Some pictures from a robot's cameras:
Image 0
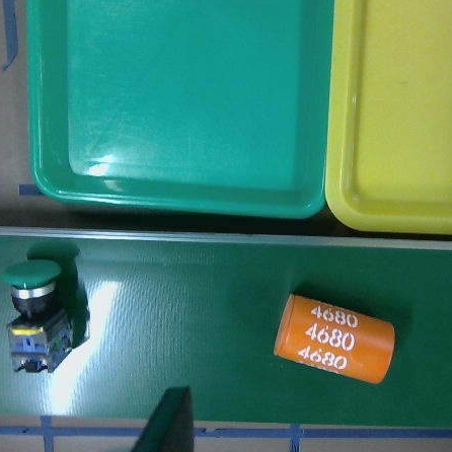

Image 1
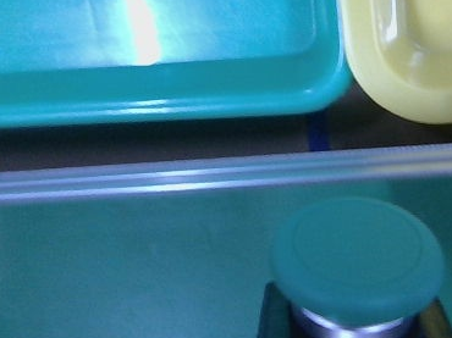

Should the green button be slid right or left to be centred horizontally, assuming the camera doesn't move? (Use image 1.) left
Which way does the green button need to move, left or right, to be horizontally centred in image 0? right
